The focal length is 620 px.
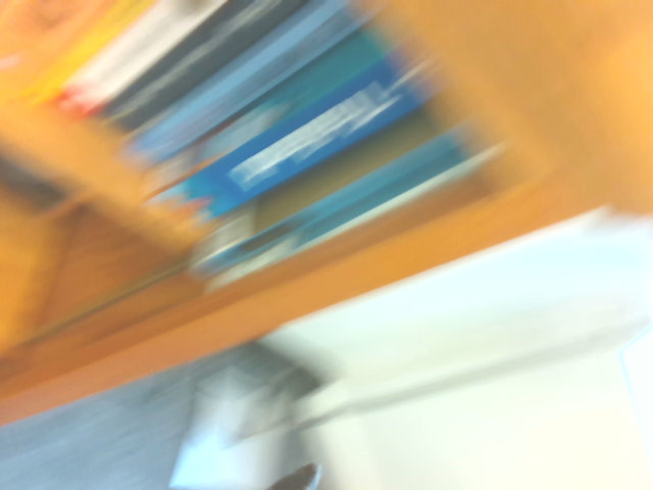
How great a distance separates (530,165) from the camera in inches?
8.54

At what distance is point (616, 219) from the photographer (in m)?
0.222
